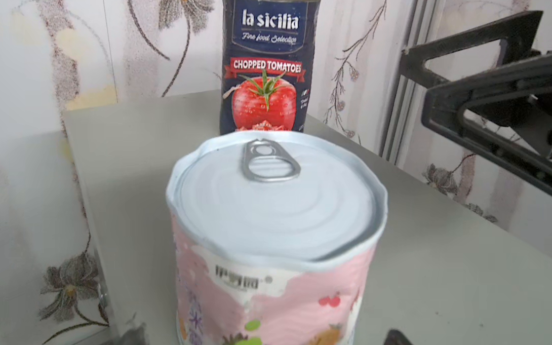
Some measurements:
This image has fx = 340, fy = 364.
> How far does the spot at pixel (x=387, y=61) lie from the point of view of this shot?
Roughly 72.9 centimetres
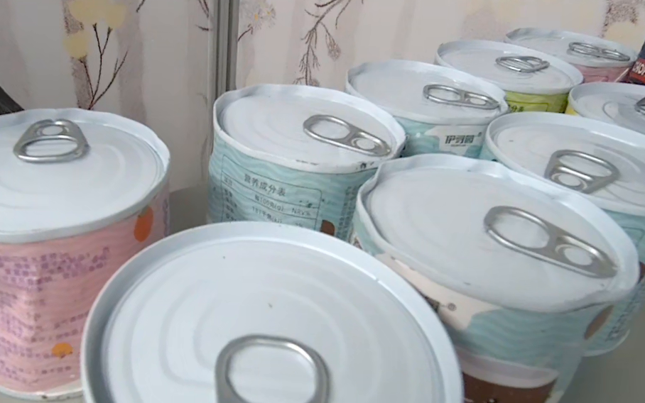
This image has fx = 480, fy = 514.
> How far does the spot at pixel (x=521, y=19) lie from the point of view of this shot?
Roughly 56.3 centimetres
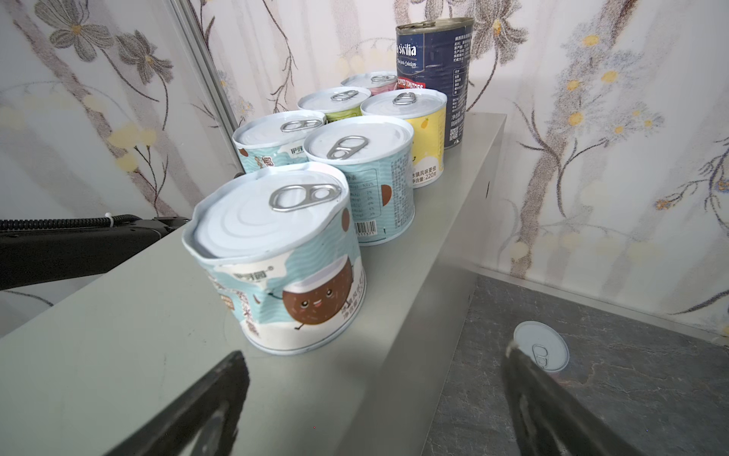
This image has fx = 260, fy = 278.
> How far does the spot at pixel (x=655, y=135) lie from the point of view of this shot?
Roughly 37.5 centimetres
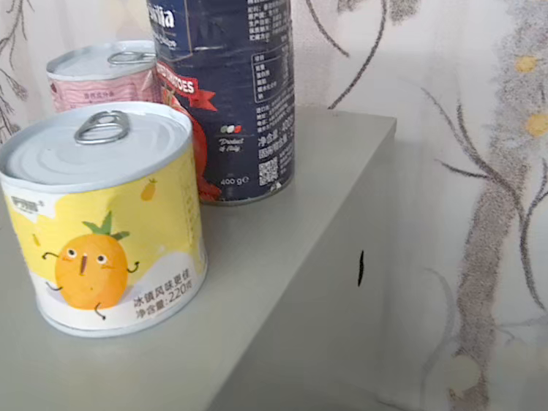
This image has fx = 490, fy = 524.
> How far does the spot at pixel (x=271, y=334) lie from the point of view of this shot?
Roughly 20.3 centimetres
